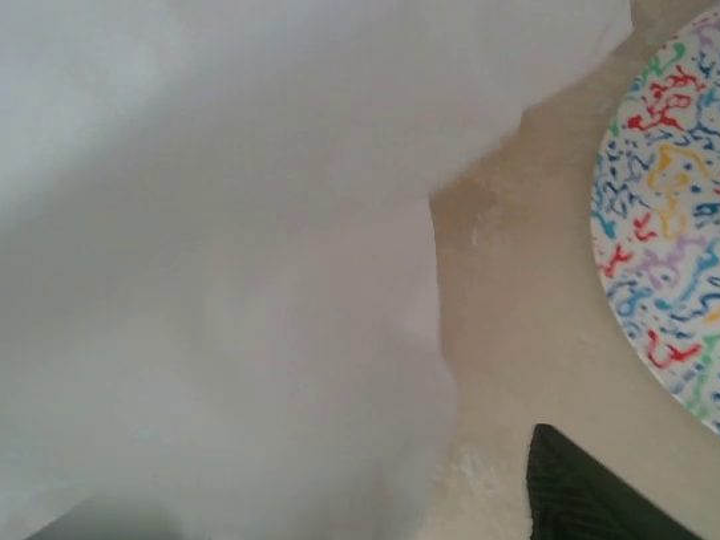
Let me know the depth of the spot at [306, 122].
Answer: About 331 millimeters
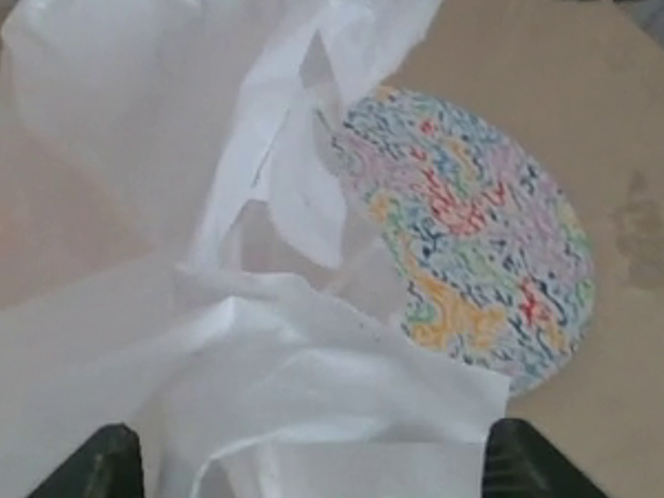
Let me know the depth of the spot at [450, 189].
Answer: About 596 millimeters
